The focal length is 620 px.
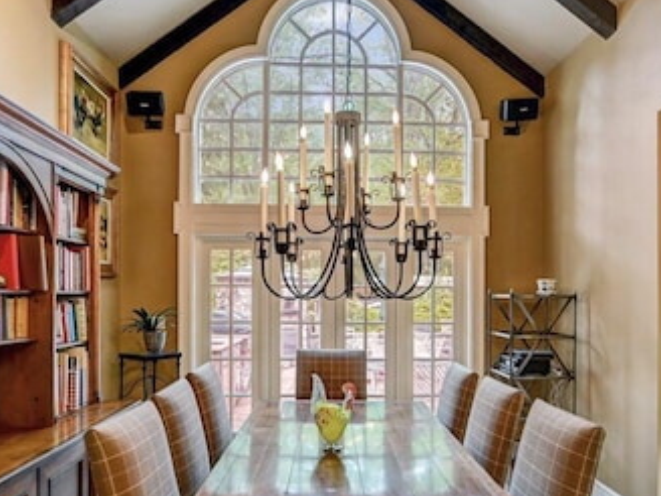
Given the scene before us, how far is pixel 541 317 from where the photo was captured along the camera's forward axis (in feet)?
16.4

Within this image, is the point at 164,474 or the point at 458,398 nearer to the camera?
the point at 164,474

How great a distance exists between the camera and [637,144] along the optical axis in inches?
149

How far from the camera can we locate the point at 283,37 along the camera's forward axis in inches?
207

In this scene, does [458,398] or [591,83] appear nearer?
[458,398]

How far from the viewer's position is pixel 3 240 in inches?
121

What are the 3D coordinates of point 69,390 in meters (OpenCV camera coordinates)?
(-1.48, 0.81, 3.51)

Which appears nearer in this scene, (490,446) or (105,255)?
(490,446)

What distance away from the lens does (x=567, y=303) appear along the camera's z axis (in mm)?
4717

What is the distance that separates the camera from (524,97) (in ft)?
17.2

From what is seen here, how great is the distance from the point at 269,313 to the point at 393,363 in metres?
1.10

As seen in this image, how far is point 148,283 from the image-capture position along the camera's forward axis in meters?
4.99

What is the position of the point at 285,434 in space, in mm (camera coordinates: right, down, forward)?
(-212, 878, 2891)

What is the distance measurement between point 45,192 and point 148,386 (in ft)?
7.00

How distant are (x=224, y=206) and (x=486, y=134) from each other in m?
2.21

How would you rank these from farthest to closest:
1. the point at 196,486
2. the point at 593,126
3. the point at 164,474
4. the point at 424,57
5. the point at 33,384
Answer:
the point at 424,57, the point at 593,126, the point at 33,384, the point at 196,486, the point at 164,474

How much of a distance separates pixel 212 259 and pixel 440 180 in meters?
1.98

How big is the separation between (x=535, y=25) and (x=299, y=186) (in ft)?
9.94

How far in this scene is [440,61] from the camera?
5.23 metres

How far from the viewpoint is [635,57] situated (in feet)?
12.6

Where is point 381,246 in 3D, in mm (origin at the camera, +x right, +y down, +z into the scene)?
(418, 0, 5079)

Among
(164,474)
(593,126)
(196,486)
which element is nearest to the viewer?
(164,474)

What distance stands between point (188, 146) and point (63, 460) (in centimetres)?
282
